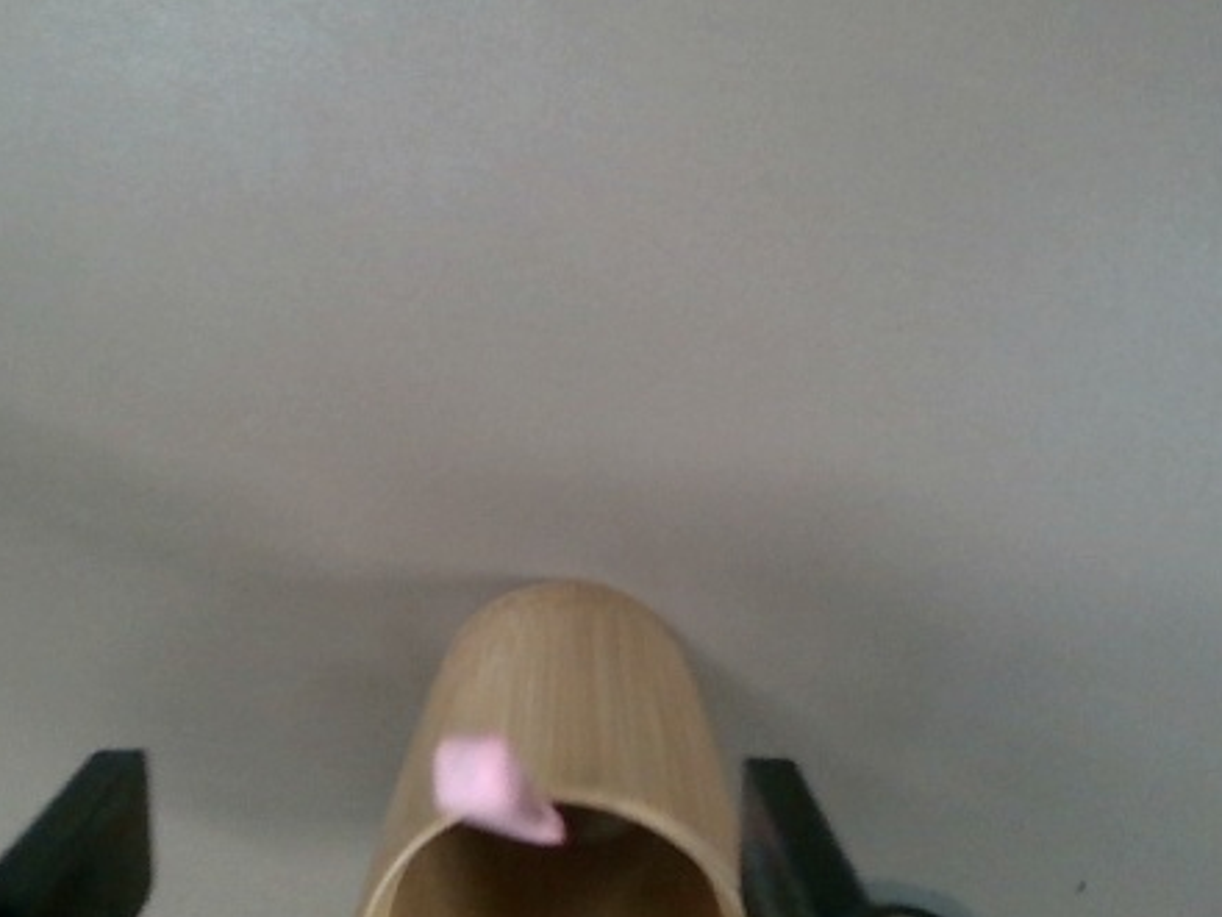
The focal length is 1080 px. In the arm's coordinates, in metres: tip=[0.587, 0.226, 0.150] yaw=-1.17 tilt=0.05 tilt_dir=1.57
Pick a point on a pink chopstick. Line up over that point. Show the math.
Pink chopstick: at (501, 785)
Where the gripper would land: (507, 548)
Offset right in the image ≈ 0.005 m
Offset up in the image ≈ -0.014 m
Image right, in the arm's axes = (cos(yaw), sin(yaw)) = (cos(-1.17), sin(-1.17)) = (0.390, -0.921)
Image up, in the arm's axes = (-sin(yaw), cos(yaw)) = (0.921, 0.390)
Move = offset right × image right + offset up × image up = 0.005 × (0.390, -0.921) + (-0.014) × (0.921, 0.390) = (-0.011, -0.010) m
Goal = tip + move = (0.587, 0.226) + (-0.011, -0.010) = (0.576, 0.216) m
Length of the move = √((-0.011)² + (-0.010)²) = 0.015 m
Lined up before the move (within 0.02 m)? 0.015 < 0.02, so yes
